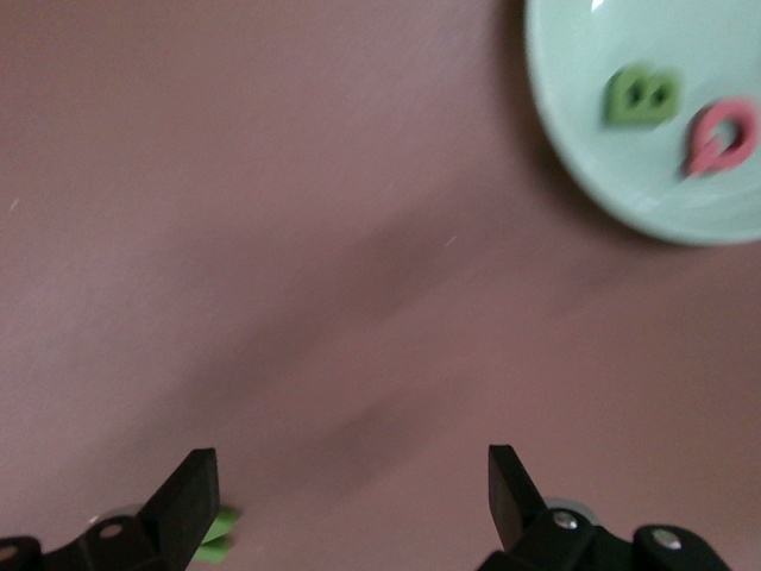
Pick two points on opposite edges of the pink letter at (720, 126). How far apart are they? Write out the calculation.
True size ≈ 3.3 cm
Endpoints: (720, 100), (720, 171)
Size in pixels = 171 - 100 = 71 px
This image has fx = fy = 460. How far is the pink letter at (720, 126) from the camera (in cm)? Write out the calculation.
Depth = focal length · true size / size in pixels = 460 · 3.3 / 71 = 21.4 cm
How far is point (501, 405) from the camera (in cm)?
25.7
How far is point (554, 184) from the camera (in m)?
0.23
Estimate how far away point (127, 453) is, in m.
0.25
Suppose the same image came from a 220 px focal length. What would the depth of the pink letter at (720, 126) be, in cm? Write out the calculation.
Depth = focal length · true size / size in pixels = 220 · 3.3 / 71 = 10.2 cm
